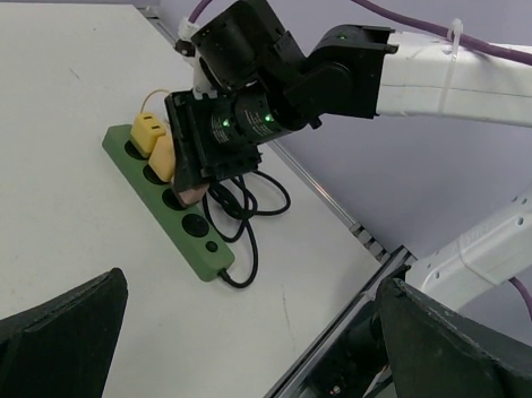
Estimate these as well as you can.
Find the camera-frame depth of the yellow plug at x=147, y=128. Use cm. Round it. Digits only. 56
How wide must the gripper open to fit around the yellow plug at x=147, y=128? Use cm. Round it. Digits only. 4
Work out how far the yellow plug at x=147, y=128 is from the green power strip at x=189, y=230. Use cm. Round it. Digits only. 14
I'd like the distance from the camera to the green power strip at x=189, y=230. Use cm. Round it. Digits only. 56
